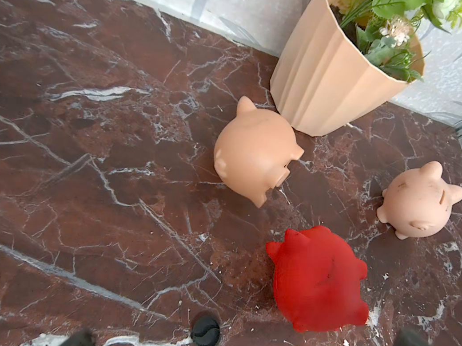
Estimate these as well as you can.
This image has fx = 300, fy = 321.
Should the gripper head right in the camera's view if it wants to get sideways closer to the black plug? No.
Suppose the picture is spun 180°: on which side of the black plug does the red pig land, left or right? Left.
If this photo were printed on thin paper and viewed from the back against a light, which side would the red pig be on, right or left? Left.
